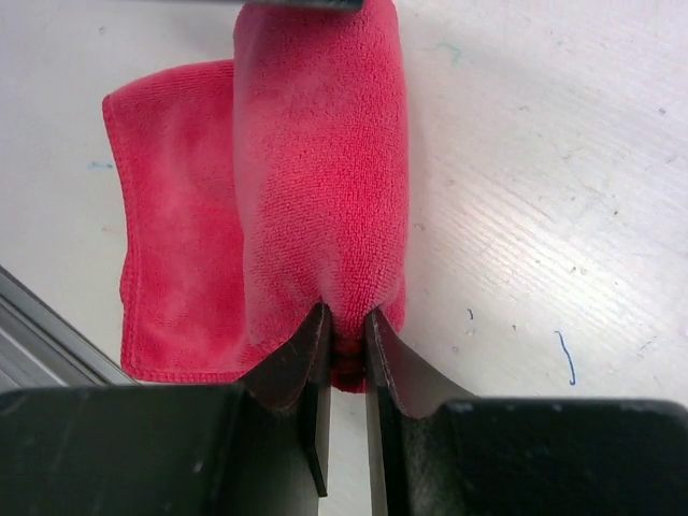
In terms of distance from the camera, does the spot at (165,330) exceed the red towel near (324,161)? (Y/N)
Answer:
Y.
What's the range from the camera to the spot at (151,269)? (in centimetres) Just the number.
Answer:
20.7
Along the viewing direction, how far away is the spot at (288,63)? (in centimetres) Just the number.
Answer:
14.9
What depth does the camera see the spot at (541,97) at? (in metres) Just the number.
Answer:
0.192
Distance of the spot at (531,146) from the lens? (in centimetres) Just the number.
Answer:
19.1
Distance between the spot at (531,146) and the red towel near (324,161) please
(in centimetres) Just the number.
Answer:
10.6
